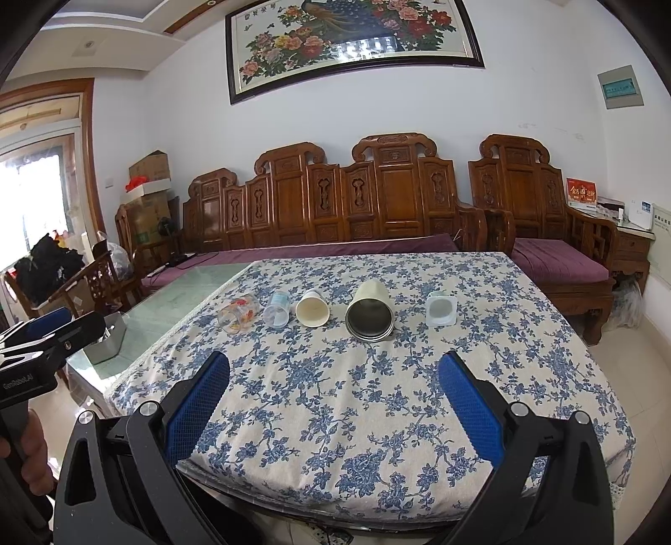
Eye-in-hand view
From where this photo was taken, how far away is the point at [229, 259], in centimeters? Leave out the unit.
160.7

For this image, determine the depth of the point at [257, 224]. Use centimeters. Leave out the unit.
176.8

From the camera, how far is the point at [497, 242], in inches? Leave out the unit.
36.8

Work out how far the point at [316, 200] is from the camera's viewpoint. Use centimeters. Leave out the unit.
161.7

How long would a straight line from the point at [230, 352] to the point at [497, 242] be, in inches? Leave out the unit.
41.8

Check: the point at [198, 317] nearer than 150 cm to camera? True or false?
true

